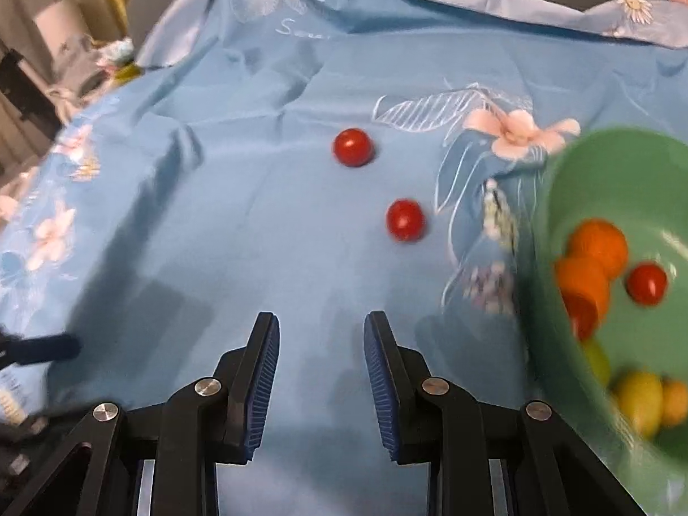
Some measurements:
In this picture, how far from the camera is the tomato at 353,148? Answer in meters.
0.266 meters.
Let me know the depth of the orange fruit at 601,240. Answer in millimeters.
156 millimeters.
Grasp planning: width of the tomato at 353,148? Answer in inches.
1.2 inches.
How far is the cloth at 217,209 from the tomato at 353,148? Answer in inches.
4.8 inches.
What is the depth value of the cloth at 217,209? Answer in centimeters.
28.1 centimeters.
